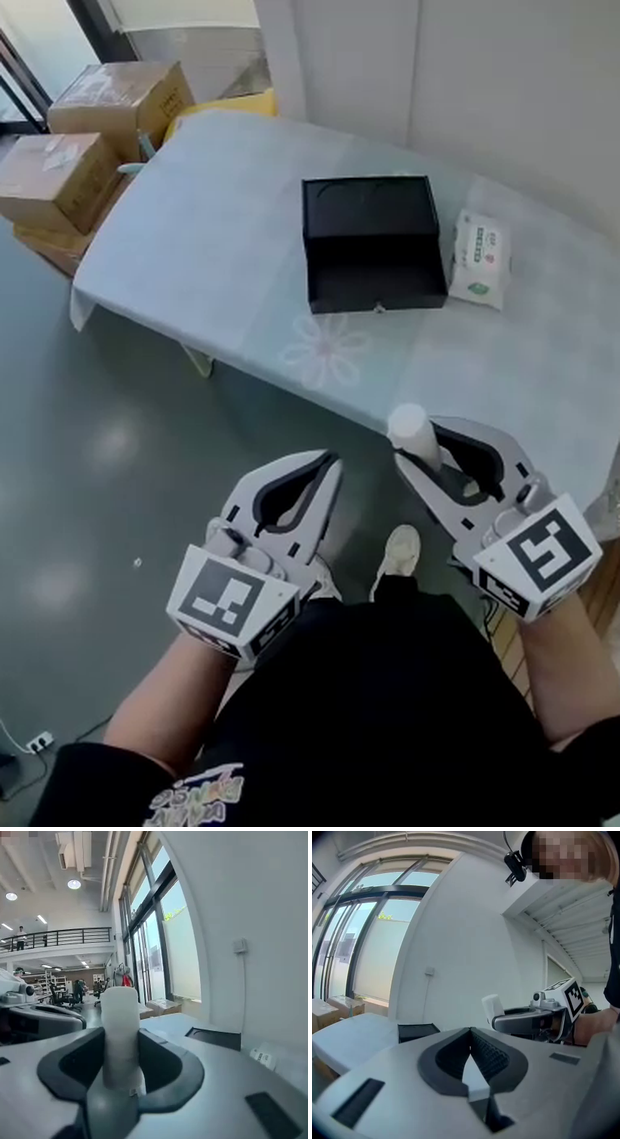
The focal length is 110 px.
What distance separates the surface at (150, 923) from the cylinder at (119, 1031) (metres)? 2.62 m
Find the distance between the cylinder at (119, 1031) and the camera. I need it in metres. 0.09 m
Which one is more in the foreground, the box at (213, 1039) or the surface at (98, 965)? the box at (213, 1039)
